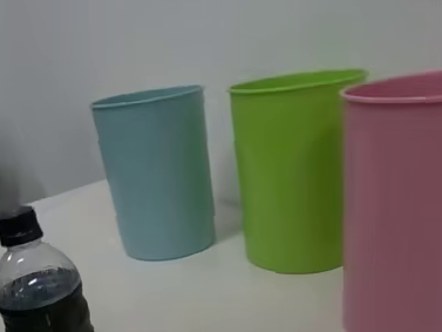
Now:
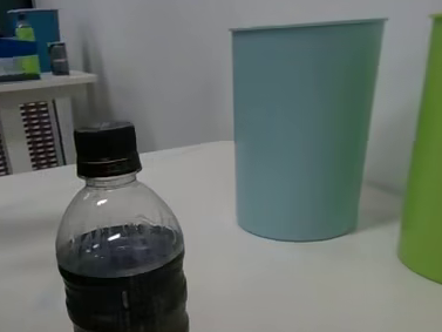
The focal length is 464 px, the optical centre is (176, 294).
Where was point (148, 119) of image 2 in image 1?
[30, 166]
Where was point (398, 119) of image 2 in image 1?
[234, 150]
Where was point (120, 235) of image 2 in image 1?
[36, 279]
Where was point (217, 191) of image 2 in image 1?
[104, 228]
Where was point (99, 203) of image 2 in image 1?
[18, 261]
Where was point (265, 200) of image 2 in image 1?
[141, 231]
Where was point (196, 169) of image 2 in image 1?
[83, 210]
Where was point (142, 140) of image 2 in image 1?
[28, 186]
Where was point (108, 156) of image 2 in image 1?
[20, 231]
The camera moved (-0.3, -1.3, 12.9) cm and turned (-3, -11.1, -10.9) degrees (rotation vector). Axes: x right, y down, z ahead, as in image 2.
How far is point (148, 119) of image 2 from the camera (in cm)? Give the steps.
Match in image 1: (30, 166)
Lens distortion: small
Corrected for the turn = (30, 166) rotated by (3, 11.1, 10.9) degrees = (150, 128)
Disparity in y = 128 - 119 = 9 px, too small to triangulate
Depth by eye ~ 154.7 cm
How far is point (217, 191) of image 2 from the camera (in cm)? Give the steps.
Match in image 1: (104, 228)
Lens distortion: small
Corrected for the turn = (104, 228) rotated by (3, 11.1, 10.9) degrees = (210, 200)
Disparity in y = 200 - 191 = 9 px, too small to triangulate
Depth by eye ~ 72.5 cm
